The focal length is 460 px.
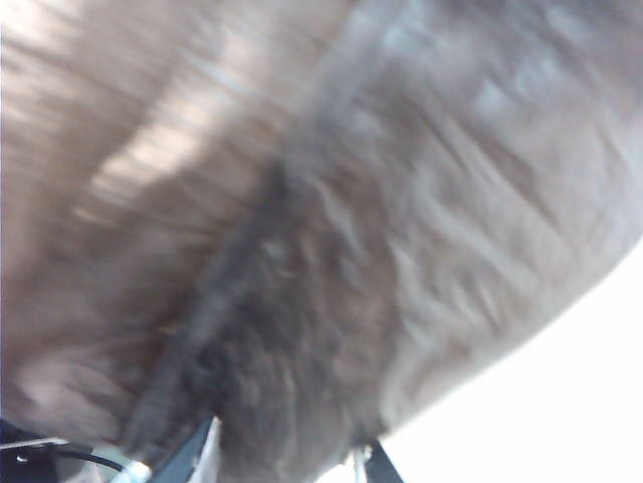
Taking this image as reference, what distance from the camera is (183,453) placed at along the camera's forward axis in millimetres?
81
